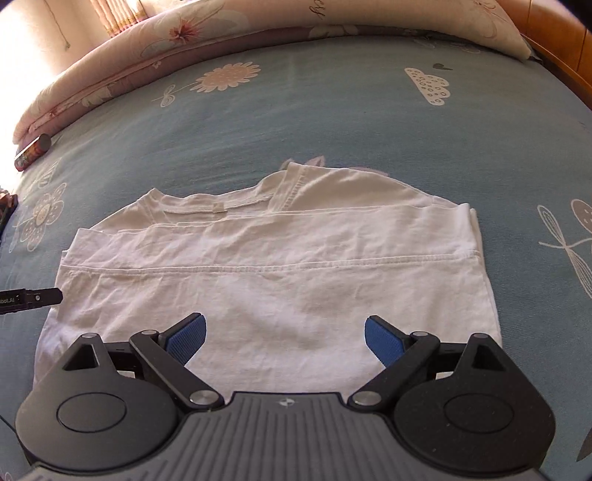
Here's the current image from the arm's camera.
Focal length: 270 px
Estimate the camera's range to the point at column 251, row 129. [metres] 0.342
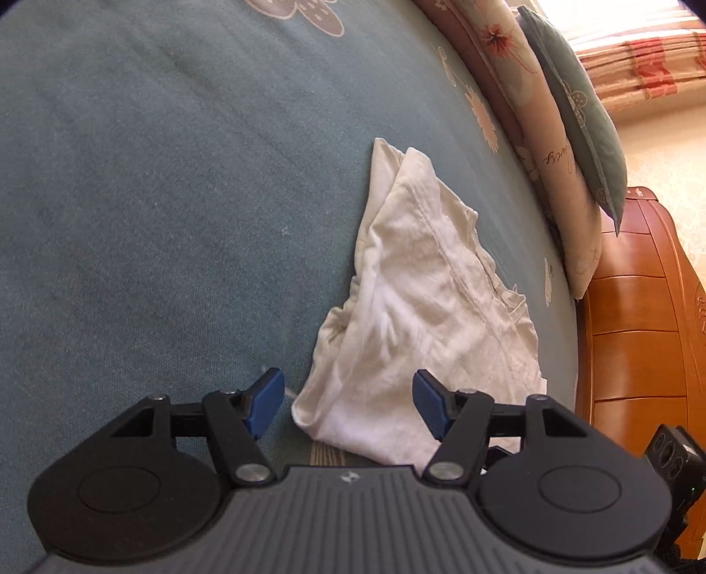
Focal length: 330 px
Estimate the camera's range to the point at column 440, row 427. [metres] 0.105
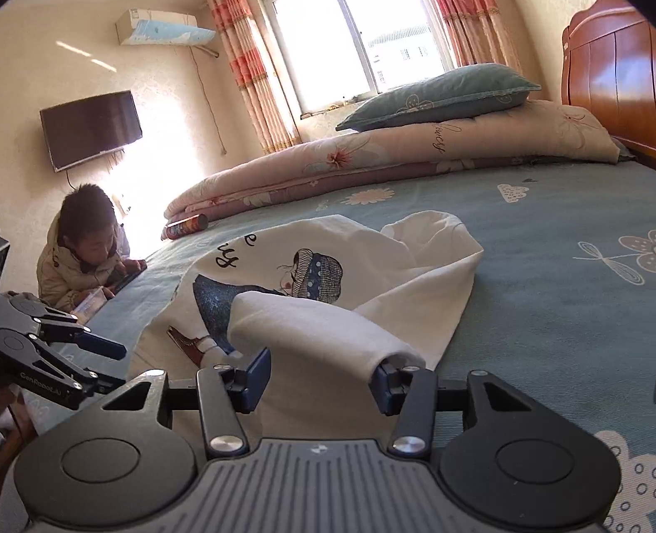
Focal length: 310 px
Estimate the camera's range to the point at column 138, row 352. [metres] 0.204
